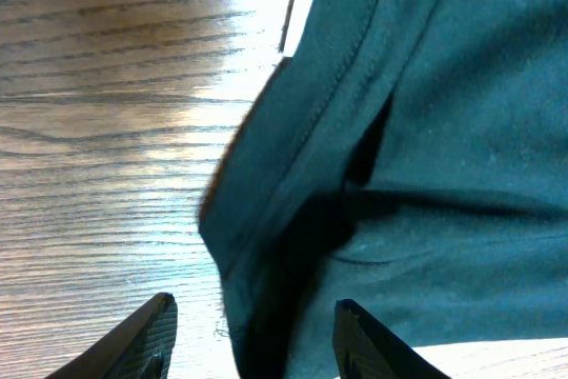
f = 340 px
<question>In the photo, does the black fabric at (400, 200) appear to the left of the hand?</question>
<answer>no</answer>
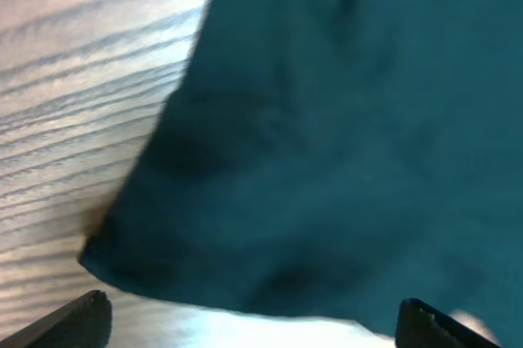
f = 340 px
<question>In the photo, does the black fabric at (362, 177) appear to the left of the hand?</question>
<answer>no</answer>
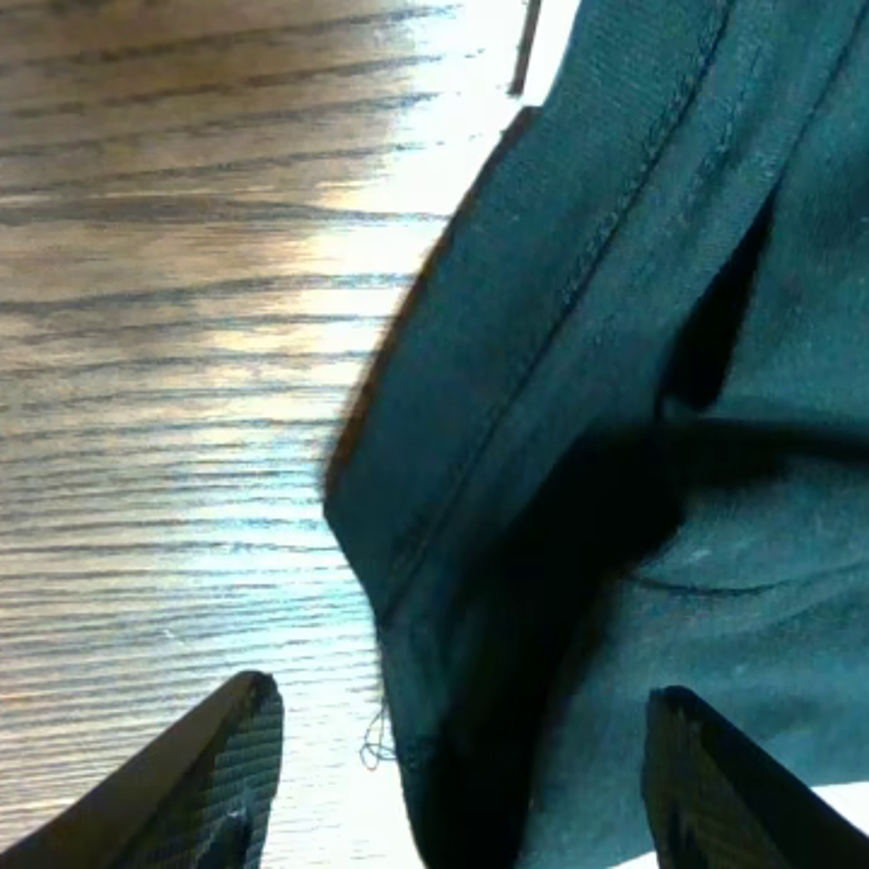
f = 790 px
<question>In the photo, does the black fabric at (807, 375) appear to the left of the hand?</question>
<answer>no</answer>
